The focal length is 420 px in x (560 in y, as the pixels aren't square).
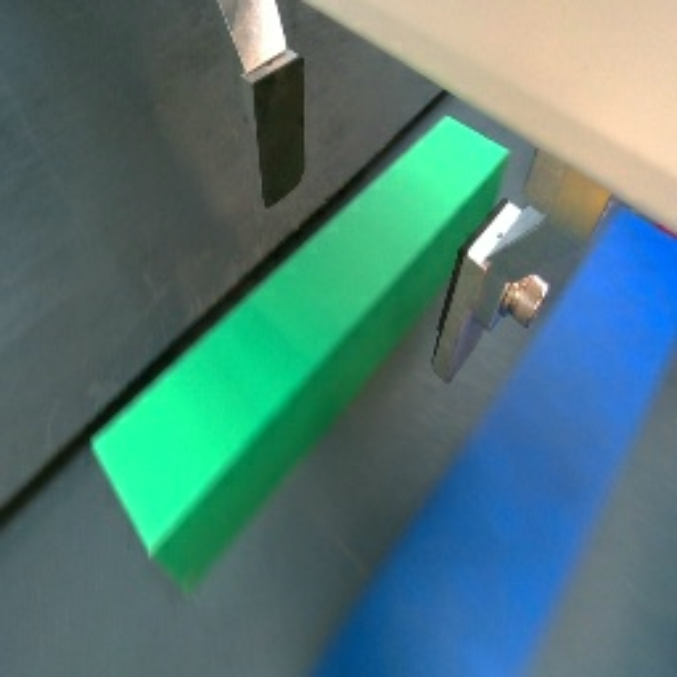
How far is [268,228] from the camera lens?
21.0 centimetres

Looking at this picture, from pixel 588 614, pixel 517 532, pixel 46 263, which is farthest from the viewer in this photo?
pixel 46 263

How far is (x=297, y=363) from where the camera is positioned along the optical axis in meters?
0.144

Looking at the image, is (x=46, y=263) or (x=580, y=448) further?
(x=46, y=263)

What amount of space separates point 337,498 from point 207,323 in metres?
0.089

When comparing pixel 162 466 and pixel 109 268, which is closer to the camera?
pixel 162 466

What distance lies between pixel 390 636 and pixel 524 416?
2.62 inches

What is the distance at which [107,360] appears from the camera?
170 millimetres

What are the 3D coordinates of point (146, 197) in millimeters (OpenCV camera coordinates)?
(-80, -47, 179)

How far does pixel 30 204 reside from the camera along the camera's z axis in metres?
0.156

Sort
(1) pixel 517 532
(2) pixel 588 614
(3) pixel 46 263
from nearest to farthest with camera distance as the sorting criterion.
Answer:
(1) pixel 517 532, (2) pixel 588 614, (3) pixel 46 263

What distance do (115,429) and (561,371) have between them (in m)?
0.149

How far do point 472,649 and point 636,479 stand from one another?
10.4 cm

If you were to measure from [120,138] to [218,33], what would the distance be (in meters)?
0.063

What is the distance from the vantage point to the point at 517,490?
120 mm

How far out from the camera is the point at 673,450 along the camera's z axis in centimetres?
16.5

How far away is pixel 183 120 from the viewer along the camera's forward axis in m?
0.188

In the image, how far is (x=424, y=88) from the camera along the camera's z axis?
0.275 metres

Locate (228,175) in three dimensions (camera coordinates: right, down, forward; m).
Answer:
(-0.049, -0.060, 0.199)

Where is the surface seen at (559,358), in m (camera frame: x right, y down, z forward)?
(0.079, 0.004, 0.142)

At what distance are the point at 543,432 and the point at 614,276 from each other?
0.067 m

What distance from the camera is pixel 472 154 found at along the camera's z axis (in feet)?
0.656
